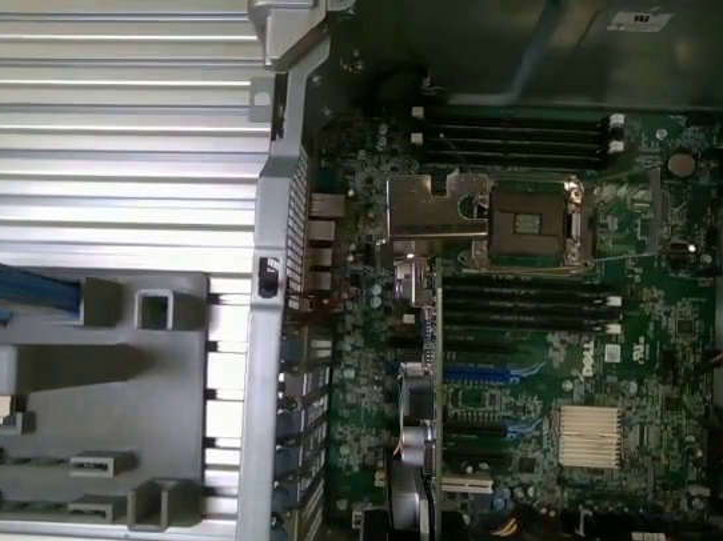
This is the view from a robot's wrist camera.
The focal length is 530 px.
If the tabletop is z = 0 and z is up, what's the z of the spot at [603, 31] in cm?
10.0 cm

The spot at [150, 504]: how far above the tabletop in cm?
2.2 cm

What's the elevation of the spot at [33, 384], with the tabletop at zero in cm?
12.5 cm

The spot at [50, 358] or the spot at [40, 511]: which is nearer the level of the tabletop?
the spot at [40, 511]

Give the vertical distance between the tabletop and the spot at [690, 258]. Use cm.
0.0 cm

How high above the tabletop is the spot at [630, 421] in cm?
0.0 cm

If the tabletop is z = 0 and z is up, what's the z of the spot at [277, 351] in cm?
16.3 cm

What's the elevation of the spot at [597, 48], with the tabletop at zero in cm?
8.3 cm

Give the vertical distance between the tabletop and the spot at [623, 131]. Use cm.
1.7 cm

